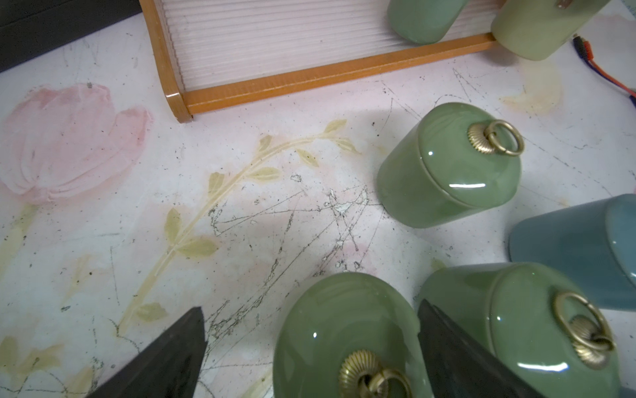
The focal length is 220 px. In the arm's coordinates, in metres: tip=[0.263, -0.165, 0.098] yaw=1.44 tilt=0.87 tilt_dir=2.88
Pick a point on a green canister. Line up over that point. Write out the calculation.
Green canister: at (344, 331)
Going straight down, the gripper lands at: (312, 318)
Offset right in the image ~ 0.014 m
Offset up in the image ~ -0.005 m
Image right, in the arm's axes = (cos(yaw), sin(yaw)) = (cos(1.44), sin(1.44)) = (0.130, 0.991)
Image up, in the arm's axes = (-sin(yaw), cos(yaw)) = (-0.991, 0.130)
Move = offset right * image right + offset up * image up = 0.014 * (0.130, 0.991) + (-0.005) * (-0.991, 0.130) = (0.007, 0.013) m
Goal = tip + move = (0.263, -0.165) + (0.007, 0.013) = (0.270, -0.152) m
Distance to move = sqrt(0.007**2 + 0.013**2) = 0.015 m
Lined up already (within 0.02 m)? 0.015 < 0.02, so yes
